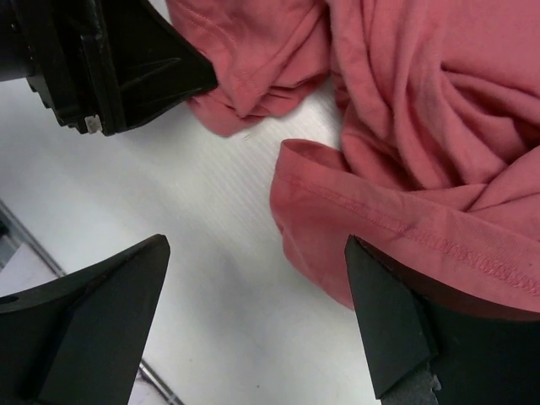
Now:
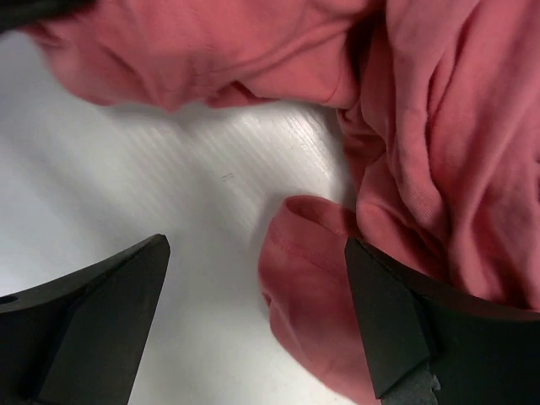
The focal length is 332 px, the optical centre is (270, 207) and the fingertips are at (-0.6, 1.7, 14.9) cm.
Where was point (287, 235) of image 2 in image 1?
[288, 171]
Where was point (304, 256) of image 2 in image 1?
[302, 186]
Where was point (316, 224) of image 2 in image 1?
[311, 161]
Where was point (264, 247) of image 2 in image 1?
[273, 184]
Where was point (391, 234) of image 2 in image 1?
[371, 161]
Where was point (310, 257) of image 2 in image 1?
[307, 187]
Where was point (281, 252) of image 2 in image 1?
[285, 185]
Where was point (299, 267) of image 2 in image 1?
[299, 196]
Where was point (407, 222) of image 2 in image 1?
[377, 144]
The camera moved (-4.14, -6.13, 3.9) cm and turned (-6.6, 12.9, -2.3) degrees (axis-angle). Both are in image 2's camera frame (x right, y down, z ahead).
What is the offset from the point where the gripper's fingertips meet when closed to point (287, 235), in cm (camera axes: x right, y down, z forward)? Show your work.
Match in image 1: (288, 171)
Lens distortion: small
Without the rotation = (288, 171) rotated by (6.6, -12.9, 2.3) degrees = (215, 130)
Disparity in y = 130 - 235 = -105 px
Pixels from centre = 130 - 207 = -77 px
Depth = (focal length · move down - pixels from centre · move ahead) / disparity = (332 · (-6.13) - (-77) · 3.9) / (-105) = (-2035.16 - (-300.3)) / (-105) = -1734.86 / (-105) = 16.5 cm
Right of the camera = (x - centre x) · depth / focal length = (287 - 270) · 16.5 / 332 = 0.8 cm
Down from the camera = (y - centre y) · depth / focal length = (235 - 207) · 16.5 / 332 = 1.4 cm
From the fingertips = (right, down, depth) - fingertips = (0.8, 1.4, 16.5) - (-0.6, 1.7, 14.9) = (1.4, -0.3, 1.6) cm
If I closed now, would that point be between the fingertips? maybe
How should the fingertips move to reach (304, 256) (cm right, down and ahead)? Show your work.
Match in image 1: (302, 186)
Lens distortion: small
Without the rotation = (302, 186) rotated by (6.6, -12.9, 2.3) degrees = (228, 147)
Disparity in y = 147 - 256 = -109 px
Pixels from centre = 147 - 207 = -60 px
Depth = (focal length · move down - pixels from centre · move ahead) / disparity = (332 · (-6.13) - (-60) · 3.9) / (-109) = (-2035.16 - (-234)) / (-109) = -1801.16 / (-109) = 16.5 cm
Right of the camera = (x - centre x) · depth / focal length = (304 - 270) · 16.5 / 332 = 1.7 cm
Down from the camera = (y - centre y) · depth / focal length = (256 - 207) · 16.5 / 332 = 2.4 cm
From the fingertips = (right, down, depth) - fingertips = (1.7, 2.4, 16.5) - (-0.6, 1.7, 14.9) = (2.3, 0.7, 1.6) cm
If I closed now, would that point be between the fingertips? maybe
